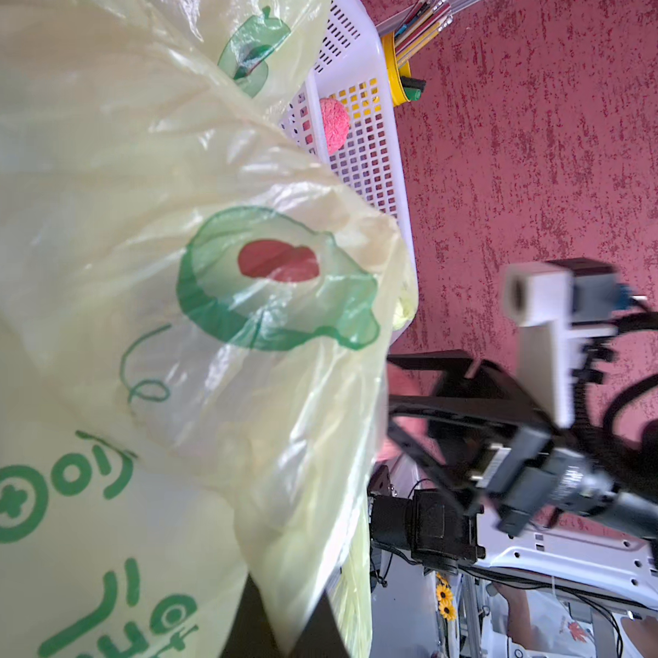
- How far past the fingertips, in the pointing direction, is the bag located at (102, 240)? Measure in inches. Number only.
= 0.3
- How big is the sideways gap from the hand to the bag located at (102, 240), and which way? Measure in inches. Number only. Count right as positive.
= -1.3
- Determine the vertical component, in the gripper camera image, of the bag located at (102, 240)'s offset from the gripper's pointing line. Measure in inches. Number only. Positive means up.
= 2.8
